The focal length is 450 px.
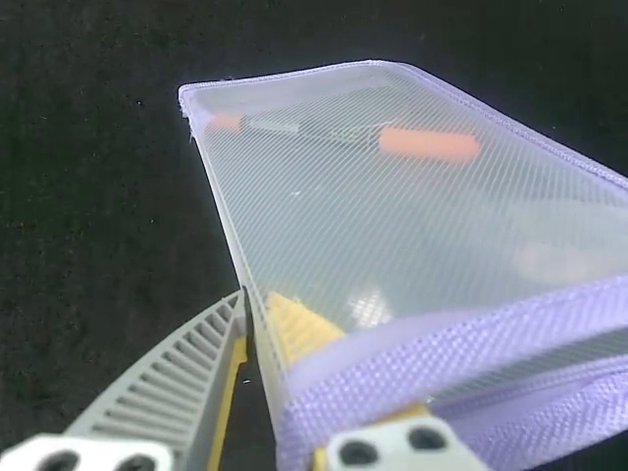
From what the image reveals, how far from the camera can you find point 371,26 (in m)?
0.28

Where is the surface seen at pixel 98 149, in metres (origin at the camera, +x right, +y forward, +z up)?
(-0.117, 0.257, 0.046)

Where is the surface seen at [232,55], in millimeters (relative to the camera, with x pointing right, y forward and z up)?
(-43, 271, 105)

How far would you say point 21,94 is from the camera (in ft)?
0.84

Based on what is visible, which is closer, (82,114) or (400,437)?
(400,437)

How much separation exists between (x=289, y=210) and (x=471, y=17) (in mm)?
180

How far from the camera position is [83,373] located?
246 millimetres

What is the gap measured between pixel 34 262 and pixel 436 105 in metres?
0.25

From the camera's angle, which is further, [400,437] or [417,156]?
[417,156]

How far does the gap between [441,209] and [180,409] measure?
0.564 ft

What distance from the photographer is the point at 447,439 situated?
7.2cm

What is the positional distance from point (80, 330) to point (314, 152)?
162 mm

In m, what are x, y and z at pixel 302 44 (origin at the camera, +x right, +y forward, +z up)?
(0.000, 0.275, 0.114)

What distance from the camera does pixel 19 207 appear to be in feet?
0.83

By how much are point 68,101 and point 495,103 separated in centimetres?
25.9

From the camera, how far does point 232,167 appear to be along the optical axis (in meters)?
0.24

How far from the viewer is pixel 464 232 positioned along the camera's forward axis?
0.21 m

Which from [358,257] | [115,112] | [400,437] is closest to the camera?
[400,437]

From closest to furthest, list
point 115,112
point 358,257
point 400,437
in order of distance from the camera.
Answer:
point 400,437, point 358,257, point 115,112

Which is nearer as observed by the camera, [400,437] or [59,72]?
[400,437]

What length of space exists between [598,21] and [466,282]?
22.0cm

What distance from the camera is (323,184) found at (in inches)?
9.11

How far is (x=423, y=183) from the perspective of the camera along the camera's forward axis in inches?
9.19
